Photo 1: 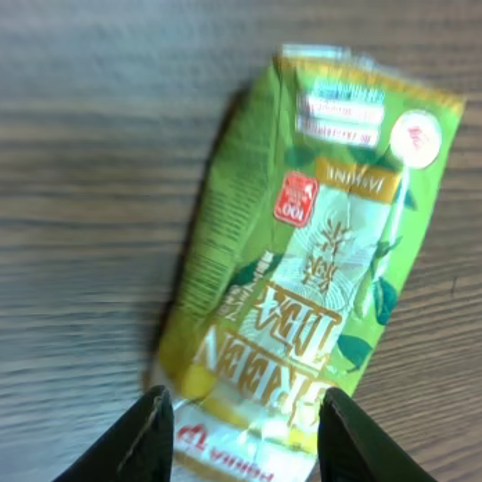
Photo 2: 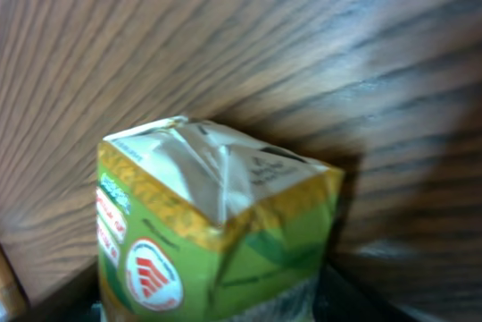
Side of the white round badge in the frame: left.
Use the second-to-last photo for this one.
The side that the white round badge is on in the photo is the right.
